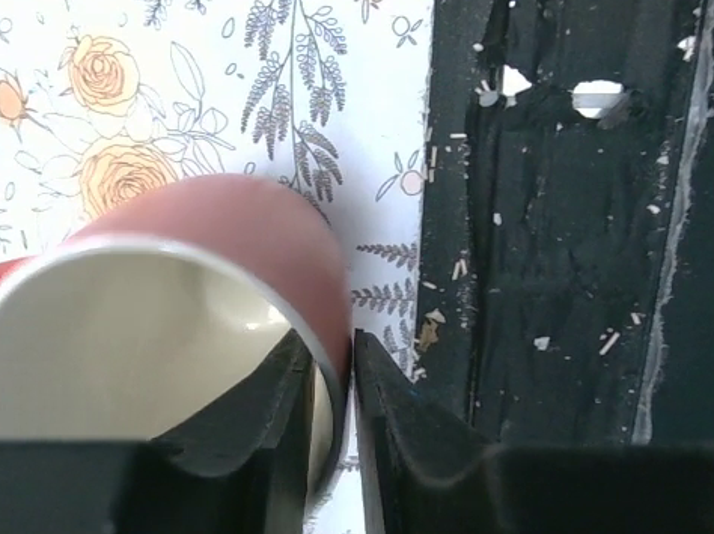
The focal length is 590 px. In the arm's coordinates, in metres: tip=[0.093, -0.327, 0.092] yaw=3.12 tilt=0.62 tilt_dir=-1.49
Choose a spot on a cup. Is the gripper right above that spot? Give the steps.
Cup: pixel (112, 334)
Spot straight below the gripper: (333, 342)
Gap right in the picture ≈ -0.065 m
Gap up in the picture ≈ -0.005 m
Picture right, in the arm's axes = (cos(yaw), sin(yaw)) = (cos(3.12), sin(3.12)) = (-1.000, 0.022)
Picture up, in the arm's axes = (-sin(yaw), cos(yaw)) = (-0.022, -1.000)
Move = gap right · picture right + gap up · picture up = -0.065 · (-1.000, 0.022) + (-0.005) · (-0.022, -1.000) = (0.065, 0.004) m
New position = tip + move = (0.093, -0.327) + (0.065, 0.004) = (0.158, -0.323) m
Length of the move = √(0.065² + 0.004²) = 0.065 m
Lined up (within 0.02 m)? 0.065 ≥ 0.02, so no
